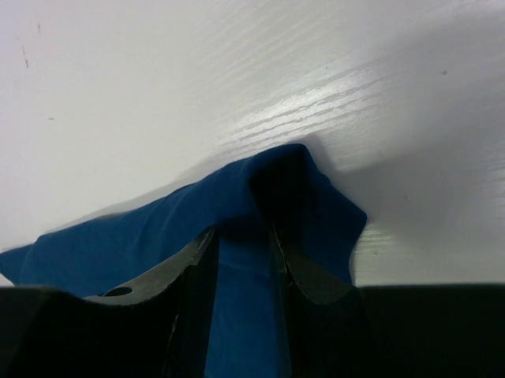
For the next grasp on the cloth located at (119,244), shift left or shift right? Relative to the end effector, the cloth located at (119,244) falls on the left.
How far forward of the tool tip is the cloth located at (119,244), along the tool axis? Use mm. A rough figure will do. Along where the gripper points, the separation between its tips and the cloth located at (119,244) is 47 millimeters.
